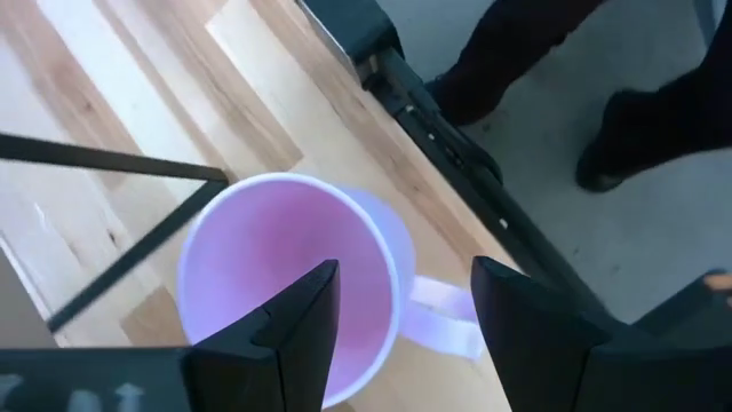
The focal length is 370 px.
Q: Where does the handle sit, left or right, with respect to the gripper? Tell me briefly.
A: Confirmed: right.
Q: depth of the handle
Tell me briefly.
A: Its depth is about 0.131 m.
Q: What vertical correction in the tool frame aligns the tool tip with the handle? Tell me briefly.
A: It's 0.028 m down.
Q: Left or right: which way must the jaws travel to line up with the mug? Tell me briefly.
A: My answer: left.
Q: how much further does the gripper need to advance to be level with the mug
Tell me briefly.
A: About 0.072 m, forward only.
